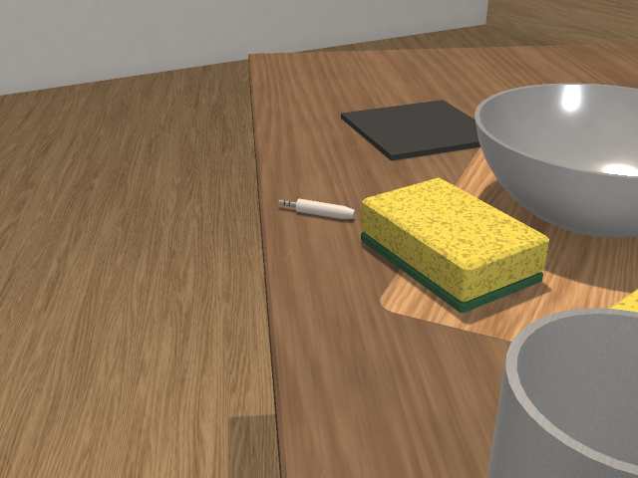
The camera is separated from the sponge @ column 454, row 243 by 0.389 metres.
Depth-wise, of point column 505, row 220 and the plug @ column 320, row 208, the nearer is point column 505, row 220.
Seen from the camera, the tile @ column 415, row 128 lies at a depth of 0.604 metres.
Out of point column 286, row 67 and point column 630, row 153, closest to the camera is point column 630, row 153.
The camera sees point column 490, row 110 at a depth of 0.498 metres.
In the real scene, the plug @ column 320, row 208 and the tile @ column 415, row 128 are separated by 0.168 metres, point to point.
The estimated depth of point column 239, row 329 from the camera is 1.569 metres.
